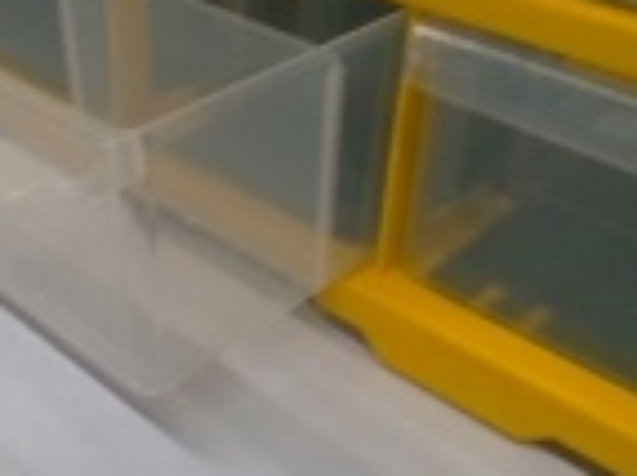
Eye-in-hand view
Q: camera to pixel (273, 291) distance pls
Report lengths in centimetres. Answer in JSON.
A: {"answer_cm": 27.1}
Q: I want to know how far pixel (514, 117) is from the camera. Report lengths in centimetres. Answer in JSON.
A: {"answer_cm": 24.1}
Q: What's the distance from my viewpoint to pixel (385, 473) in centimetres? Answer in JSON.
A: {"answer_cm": 26.5}
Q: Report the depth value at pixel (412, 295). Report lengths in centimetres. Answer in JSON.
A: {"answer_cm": 29.5}
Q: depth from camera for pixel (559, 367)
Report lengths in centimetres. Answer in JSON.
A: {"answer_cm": 27.4}
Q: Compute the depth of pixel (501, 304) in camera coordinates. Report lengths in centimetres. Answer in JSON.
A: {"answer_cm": 28.4}
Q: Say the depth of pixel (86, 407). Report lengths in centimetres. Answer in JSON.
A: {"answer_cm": 27.7}
